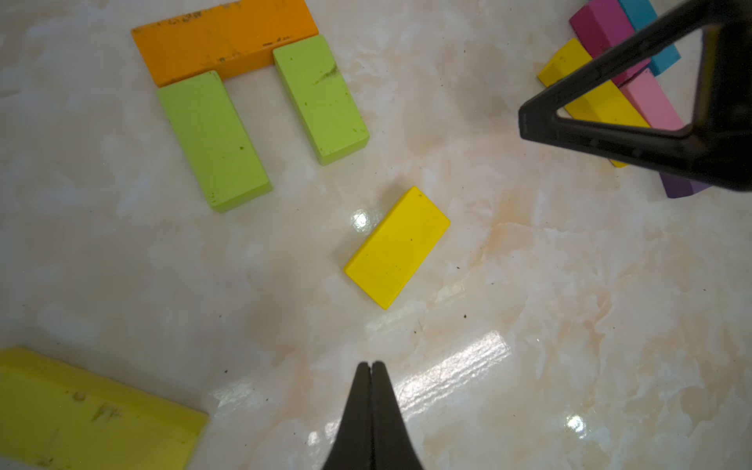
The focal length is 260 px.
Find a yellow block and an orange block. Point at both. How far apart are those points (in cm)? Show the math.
Yellow block: at (396, 246), depth ≈ 14.2 cm
Orange block: at (224, 38), depth ≈ 13.5 cm
Difference in the image plane ≈ 13.4 cm
Depth difference = 14.2 − 13.5 = 0.7 cm
Total distance = √(difference in the image plane² + depth difference²) = √(13.4² + 0.7²) = 13.4 cm
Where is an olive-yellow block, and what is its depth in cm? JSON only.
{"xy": [81, 414], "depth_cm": 11.0}
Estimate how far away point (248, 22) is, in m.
0.14
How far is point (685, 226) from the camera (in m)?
0.21
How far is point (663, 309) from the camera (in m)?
0.20
